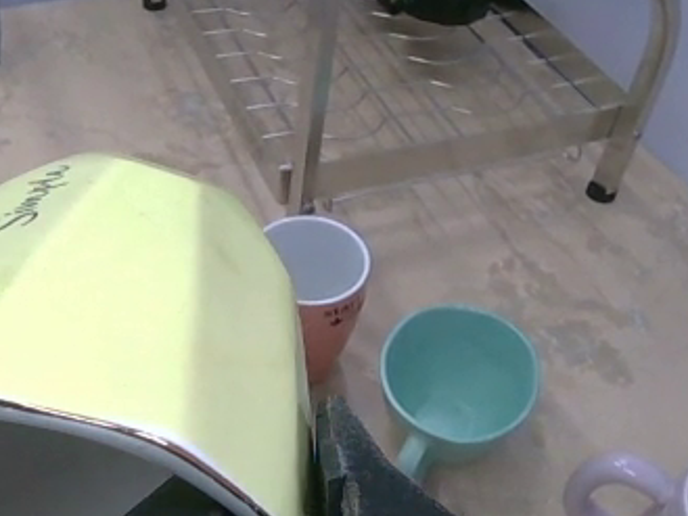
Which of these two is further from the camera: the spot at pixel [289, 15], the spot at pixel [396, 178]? the spot at pixel [289, 15]
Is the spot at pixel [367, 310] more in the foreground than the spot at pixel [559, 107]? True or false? true
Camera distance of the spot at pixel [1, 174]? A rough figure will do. 618 mm
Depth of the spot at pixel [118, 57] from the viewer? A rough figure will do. 748 mm
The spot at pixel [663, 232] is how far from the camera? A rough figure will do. 642 mm
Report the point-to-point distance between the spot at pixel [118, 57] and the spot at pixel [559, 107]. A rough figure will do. 396 mm
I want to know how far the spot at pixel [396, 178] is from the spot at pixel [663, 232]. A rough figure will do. 222 mm
